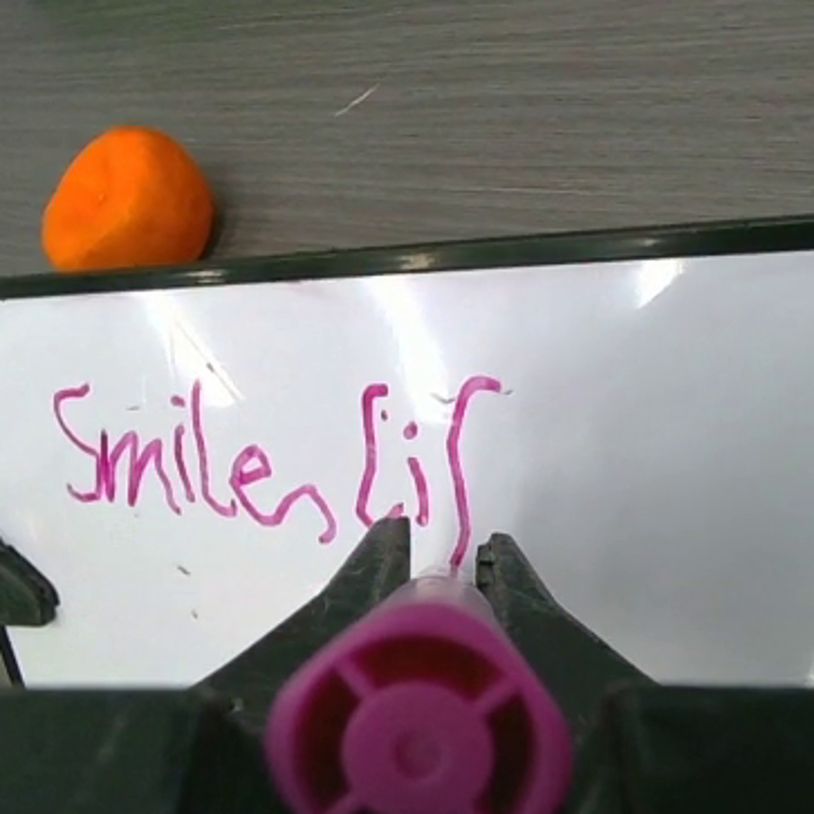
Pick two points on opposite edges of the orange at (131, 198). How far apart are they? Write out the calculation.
Actual size ≈ 7.6 cm
Edge pixels: (52, 198), (211, 198)
Size in the image = 211 − 52 = 159 px
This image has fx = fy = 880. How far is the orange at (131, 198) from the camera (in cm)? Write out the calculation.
Depth = focal length × actual size / size in the image = 880 × 7.6 / 159 = 42.1 cm
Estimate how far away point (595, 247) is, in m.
0.16
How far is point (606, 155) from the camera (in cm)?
34.0
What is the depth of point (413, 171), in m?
0.39
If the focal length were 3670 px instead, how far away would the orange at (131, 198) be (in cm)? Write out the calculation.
Depth = focal length × actual size / size in the image = 3670 × 7.6 / 159 = 175.4 cm
